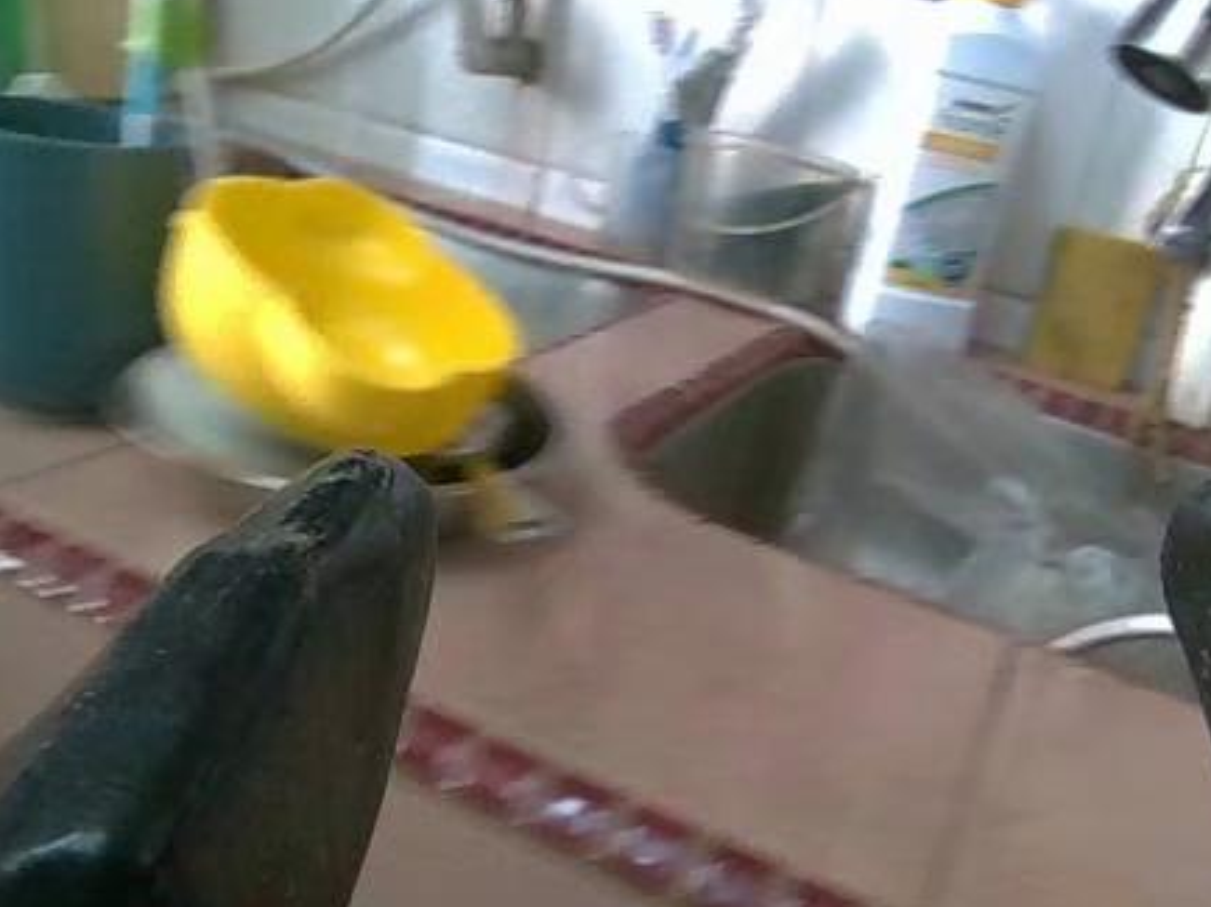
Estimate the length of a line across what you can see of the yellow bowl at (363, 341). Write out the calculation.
Physical span ≈ 10.4 cm
Endpoints: (190, 198), (465, 426)
Span in pixels = √((465 - 190)² + (426 - 198)²) = 357 px
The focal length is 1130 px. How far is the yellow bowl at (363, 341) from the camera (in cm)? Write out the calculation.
Distance from the camera = focal length · physical span / span in pixels = 1130 · 10.4 / 357 = 32.9 cm
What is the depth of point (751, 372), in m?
0.607
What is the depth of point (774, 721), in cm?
29.1
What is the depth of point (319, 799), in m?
0.072
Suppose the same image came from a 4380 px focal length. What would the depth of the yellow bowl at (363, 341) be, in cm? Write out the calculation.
Distance from the camera = focal length · physical span / span in pixels = 4380 · 10.4 / 357 = 127.6 cm
